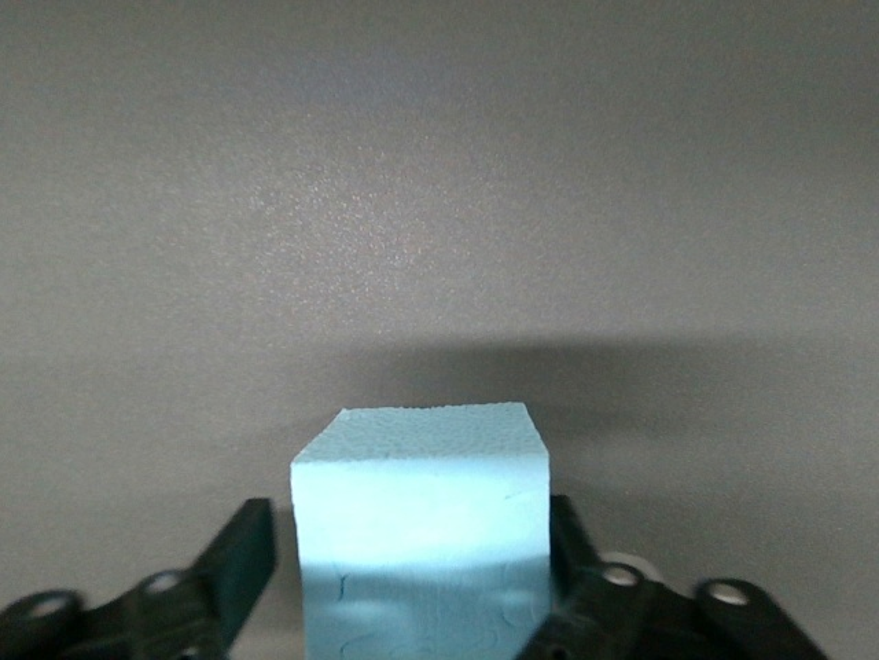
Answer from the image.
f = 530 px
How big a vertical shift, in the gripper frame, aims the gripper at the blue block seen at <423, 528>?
Shift 1.1 in up to line up.
